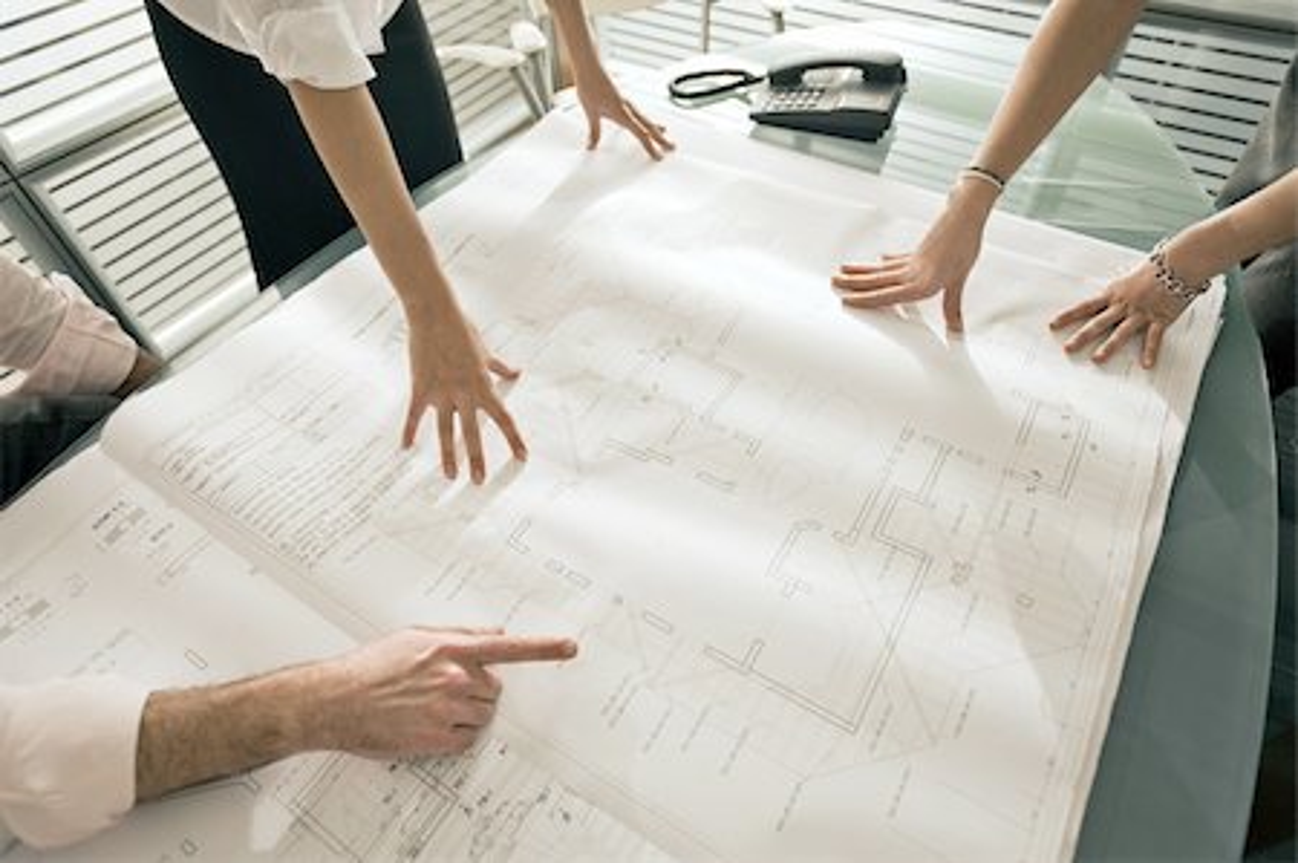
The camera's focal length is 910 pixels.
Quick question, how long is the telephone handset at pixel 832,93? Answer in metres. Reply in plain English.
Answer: Lengthwise, the telephone handset at pixel 832,93 comes in at around 0.20 meters.
